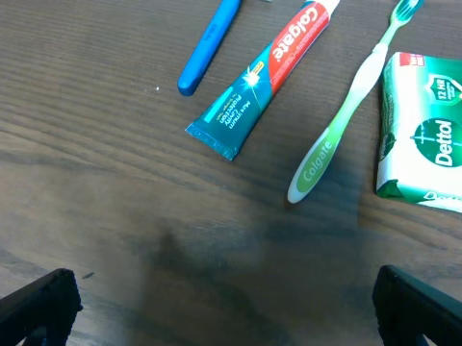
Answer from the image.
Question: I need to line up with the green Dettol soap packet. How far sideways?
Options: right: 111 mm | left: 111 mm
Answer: right: 111 mm

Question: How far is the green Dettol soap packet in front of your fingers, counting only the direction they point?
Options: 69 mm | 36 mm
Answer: 69 mm

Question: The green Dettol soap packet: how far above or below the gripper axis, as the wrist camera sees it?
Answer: up: 14 mm

